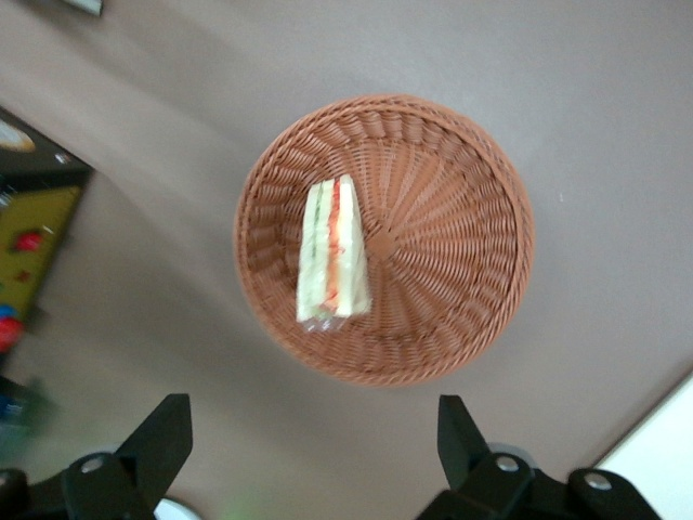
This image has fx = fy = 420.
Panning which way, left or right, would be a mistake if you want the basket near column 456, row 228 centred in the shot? Left.
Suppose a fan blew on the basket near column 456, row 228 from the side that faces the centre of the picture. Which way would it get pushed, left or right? Right.
